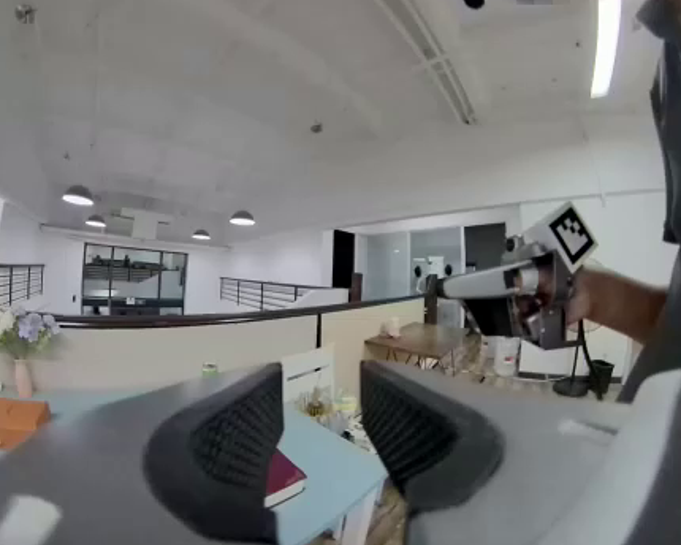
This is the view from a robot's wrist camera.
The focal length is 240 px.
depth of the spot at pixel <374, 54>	1.962 metres
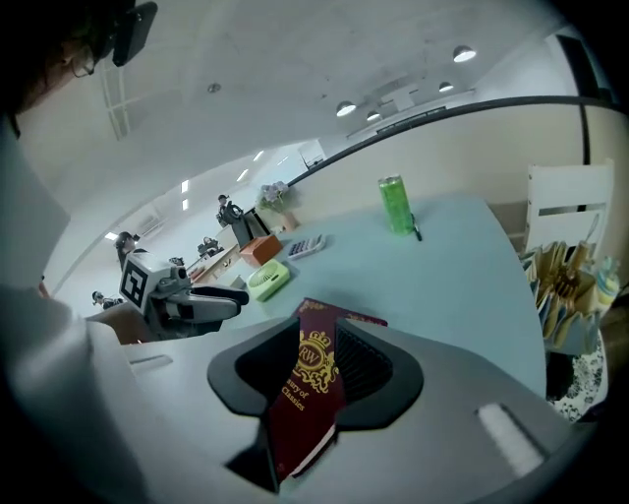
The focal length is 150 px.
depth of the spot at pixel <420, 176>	0.426 metres
